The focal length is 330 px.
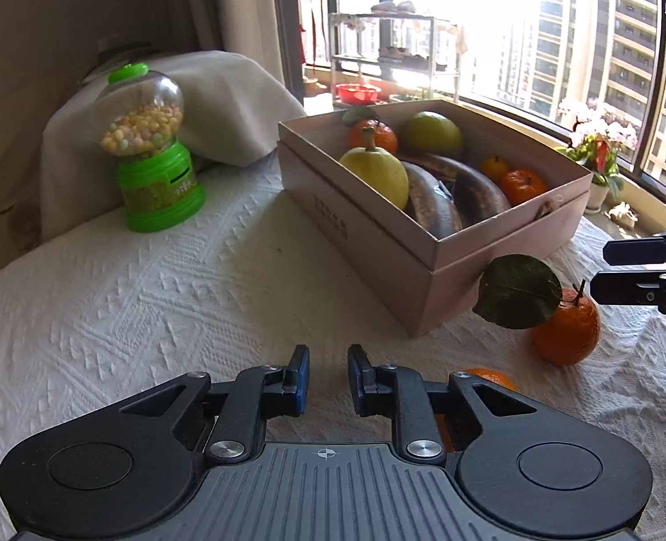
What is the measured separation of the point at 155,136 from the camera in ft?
0.761

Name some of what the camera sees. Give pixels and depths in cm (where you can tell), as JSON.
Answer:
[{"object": "flower pot", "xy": [597, 154], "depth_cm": 109.9}, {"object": "yellow pear", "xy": [376, 172], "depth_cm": 21.4}, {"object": "leafy orange", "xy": [568, 329], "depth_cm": 14.6}, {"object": "smaller orange", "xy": [492, 376]}, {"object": "pink cardboard box", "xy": [436, 266], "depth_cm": 14.9}, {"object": "green candy dispenser", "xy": [154, 154], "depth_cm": 24.5}]

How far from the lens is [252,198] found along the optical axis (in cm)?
30.1

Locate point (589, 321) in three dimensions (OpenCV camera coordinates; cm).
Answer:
(14.2, 2.8, 14.3)

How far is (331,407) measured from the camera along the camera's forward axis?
15.5 cm

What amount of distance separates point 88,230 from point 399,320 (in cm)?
31.5

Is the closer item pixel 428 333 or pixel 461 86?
pixel 428 333

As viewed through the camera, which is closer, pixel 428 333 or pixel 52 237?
pixel 428 333

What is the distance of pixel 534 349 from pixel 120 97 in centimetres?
35.4

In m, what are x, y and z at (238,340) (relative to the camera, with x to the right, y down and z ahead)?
(-0.055, 0.041, 0.186)

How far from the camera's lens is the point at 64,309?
201mm

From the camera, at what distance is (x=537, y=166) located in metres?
0.254

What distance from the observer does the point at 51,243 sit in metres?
0.268

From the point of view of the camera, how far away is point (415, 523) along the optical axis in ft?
0.132

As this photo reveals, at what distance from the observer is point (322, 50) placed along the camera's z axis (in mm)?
2703

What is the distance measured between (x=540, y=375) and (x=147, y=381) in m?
0.226

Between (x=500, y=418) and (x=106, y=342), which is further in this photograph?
(x=106, y=342)

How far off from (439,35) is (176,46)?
1.547m
